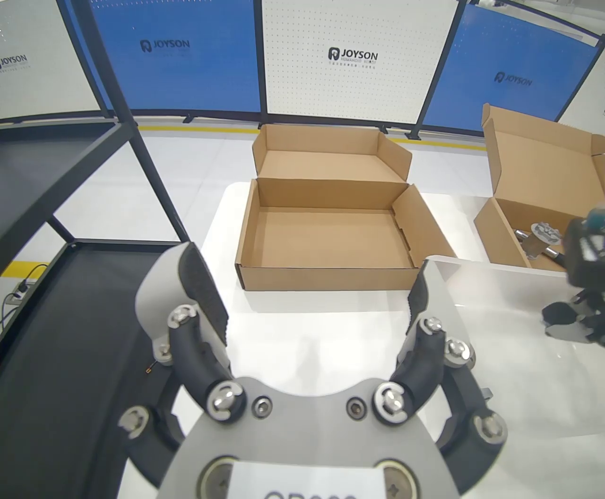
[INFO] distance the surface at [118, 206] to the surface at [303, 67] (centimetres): 153.2
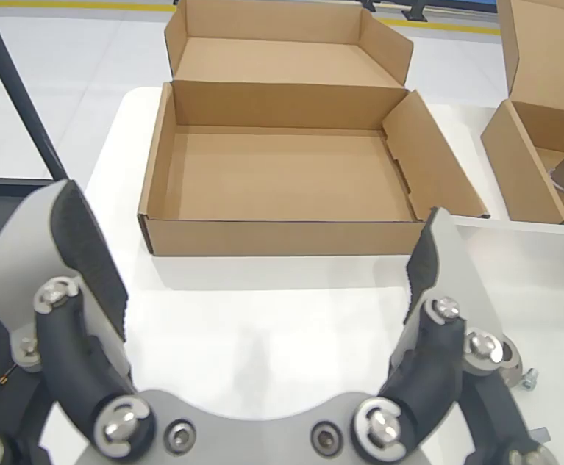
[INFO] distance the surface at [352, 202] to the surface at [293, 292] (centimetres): 13.8
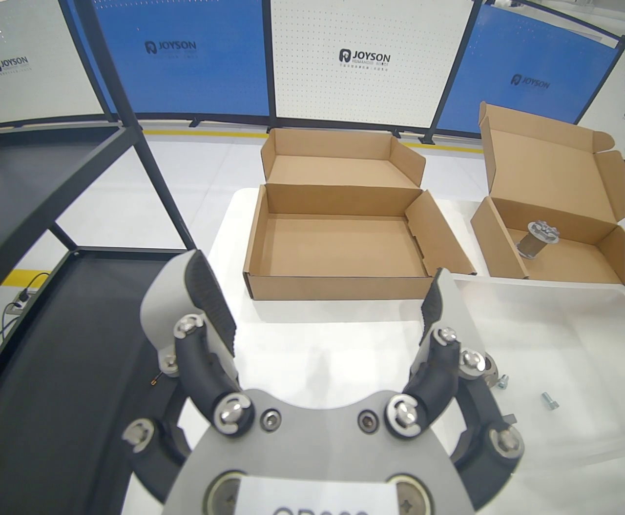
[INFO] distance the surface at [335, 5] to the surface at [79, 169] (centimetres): 176.5
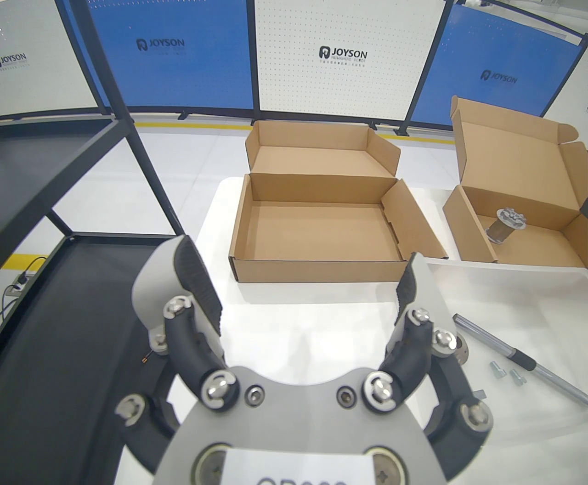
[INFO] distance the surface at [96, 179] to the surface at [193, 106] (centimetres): 93.9
